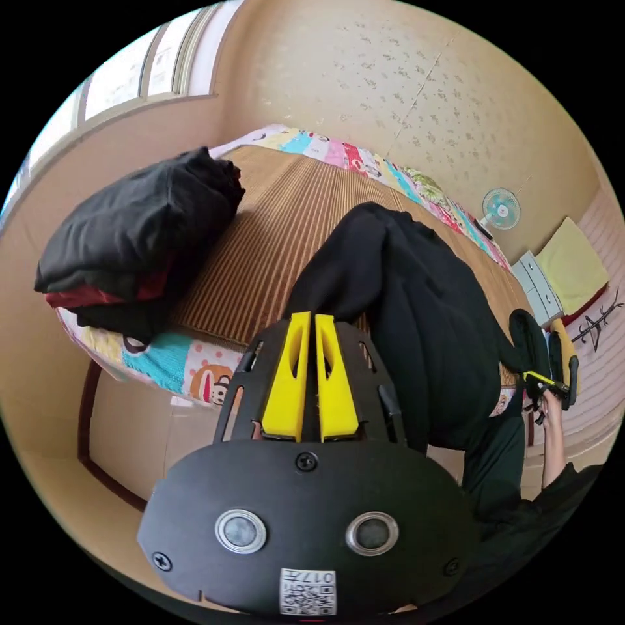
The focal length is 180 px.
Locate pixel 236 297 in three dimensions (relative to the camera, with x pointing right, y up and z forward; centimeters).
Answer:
(-13.3, 3.6, 29.2)

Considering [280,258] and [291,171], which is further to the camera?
[291,171]

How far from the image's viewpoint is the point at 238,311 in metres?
0.281

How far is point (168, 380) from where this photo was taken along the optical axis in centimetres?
21.5

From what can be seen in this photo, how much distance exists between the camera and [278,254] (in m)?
0.358

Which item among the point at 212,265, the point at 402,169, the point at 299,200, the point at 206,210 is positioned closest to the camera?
the point at 206,210

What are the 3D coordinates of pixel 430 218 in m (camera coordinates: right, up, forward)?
(0.597, 0.517, 0.759)

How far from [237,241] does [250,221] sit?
75 mm

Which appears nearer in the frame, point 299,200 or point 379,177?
point 299,200

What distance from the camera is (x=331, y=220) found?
0.467 m

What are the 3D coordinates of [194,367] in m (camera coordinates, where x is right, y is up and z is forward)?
(-0.175, -0.071, 0.229)

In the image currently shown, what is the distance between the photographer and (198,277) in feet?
0.945

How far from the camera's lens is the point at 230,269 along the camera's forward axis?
31.4 cm

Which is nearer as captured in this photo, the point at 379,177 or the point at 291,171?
the point at 291,171

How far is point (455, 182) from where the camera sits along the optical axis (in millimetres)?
1155

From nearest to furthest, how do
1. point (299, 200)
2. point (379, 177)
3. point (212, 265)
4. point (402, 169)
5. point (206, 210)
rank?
point (206, 210)
point (212, 265)
point (299, 200)
point (379, 177)
point (402, 169)

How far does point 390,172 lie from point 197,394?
156.6cm

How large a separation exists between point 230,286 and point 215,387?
0.167 metres

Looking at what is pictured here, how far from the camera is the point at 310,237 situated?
0.409m

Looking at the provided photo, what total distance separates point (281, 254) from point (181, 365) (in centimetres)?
27.4

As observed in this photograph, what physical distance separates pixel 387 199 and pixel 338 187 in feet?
0.794

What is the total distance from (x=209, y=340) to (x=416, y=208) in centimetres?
102.8

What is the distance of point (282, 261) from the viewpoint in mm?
352
